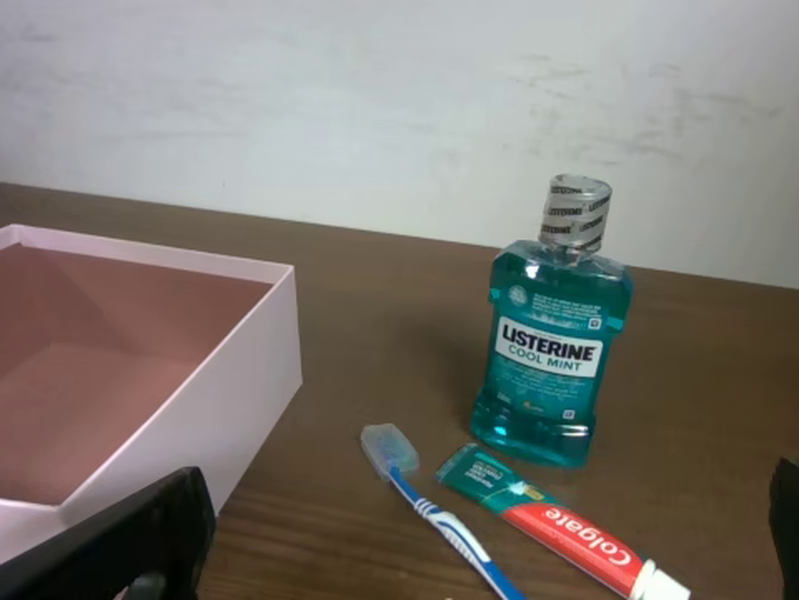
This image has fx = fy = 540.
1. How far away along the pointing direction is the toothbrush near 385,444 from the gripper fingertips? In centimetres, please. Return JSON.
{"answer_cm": 19.0}
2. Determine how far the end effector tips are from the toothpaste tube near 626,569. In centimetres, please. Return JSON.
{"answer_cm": 20.2}
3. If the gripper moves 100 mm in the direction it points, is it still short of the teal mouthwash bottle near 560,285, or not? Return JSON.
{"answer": true}
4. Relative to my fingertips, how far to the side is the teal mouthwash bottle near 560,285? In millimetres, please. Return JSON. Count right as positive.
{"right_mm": 44}
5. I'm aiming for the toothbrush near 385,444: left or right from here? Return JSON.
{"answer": "left"}
